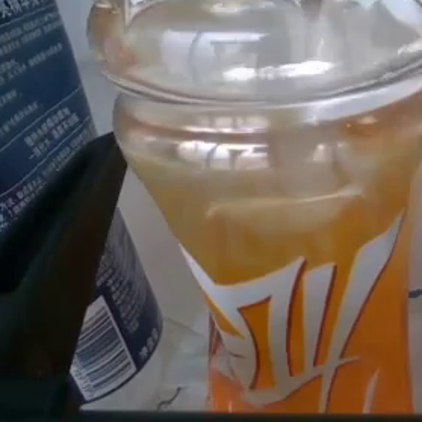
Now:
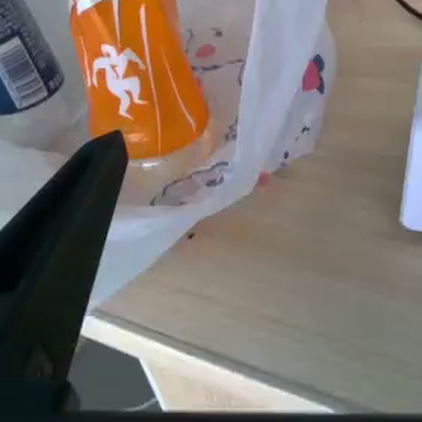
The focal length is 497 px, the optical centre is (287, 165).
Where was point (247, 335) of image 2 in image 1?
out of view
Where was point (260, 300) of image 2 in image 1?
out of view
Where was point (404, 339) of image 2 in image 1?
out of view
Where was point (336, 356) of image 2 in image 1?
out of view
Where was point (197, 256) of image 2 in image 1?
out of view
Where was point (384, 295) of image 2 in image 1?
out of view
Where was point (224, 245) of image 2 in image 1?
out of view
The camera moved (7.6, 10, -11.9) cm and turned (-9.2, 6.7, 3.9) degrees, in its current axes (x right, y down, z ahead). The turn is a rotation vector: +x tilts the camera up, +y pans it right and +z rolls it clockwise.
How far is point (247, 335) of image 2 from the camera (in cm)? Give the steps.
Same point in image 1: out of view, so can't triangulate
Depth: about 20.2 cm
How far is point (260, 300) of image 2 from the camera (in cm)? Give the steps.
Same point in image 1: out of view, so can't triangulate
Depth: about 21.4 cm
